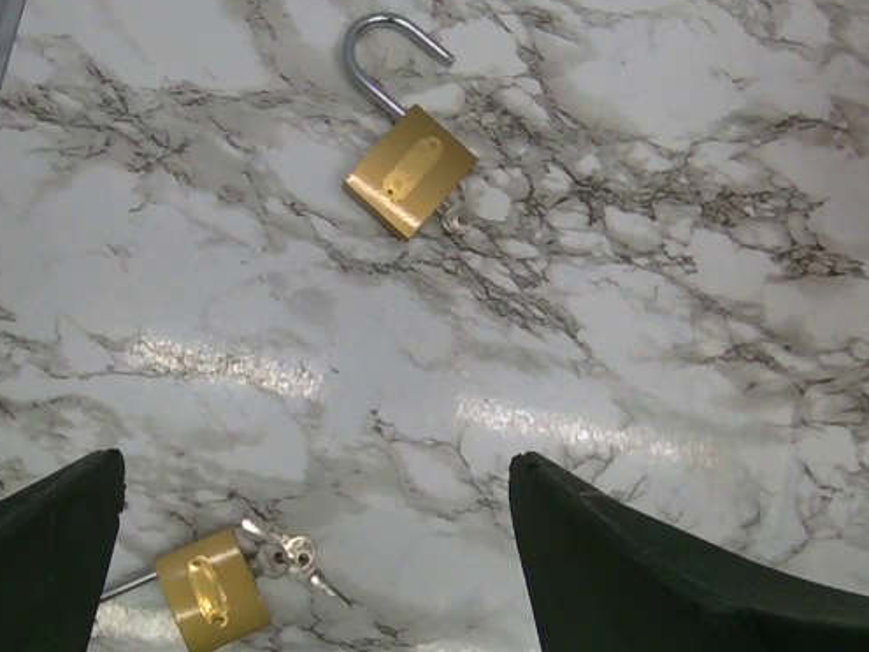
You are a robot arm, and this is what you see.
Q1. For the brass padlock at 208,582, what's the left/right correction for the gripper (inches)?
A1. 2.5 in to the left.

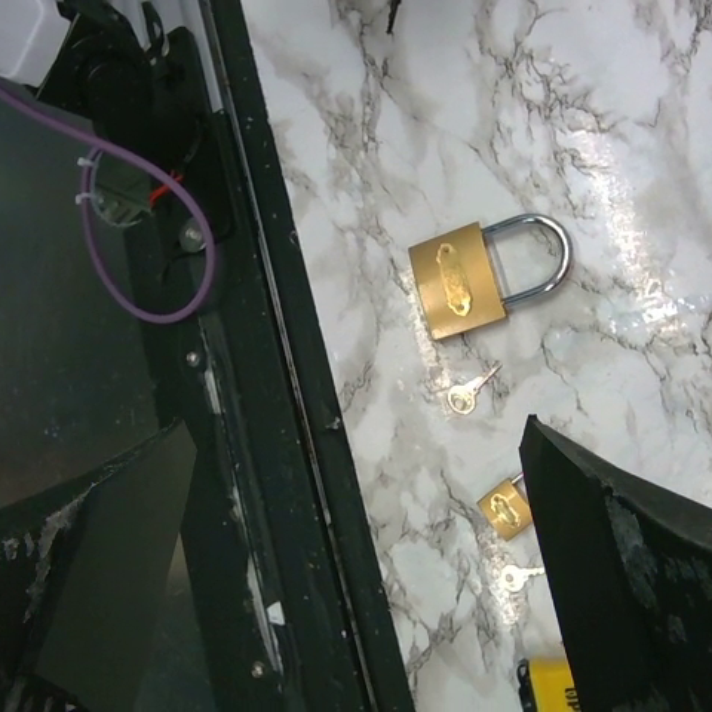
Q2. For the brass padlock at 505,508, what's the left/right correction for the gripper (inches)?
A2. 3.3 in to the right.

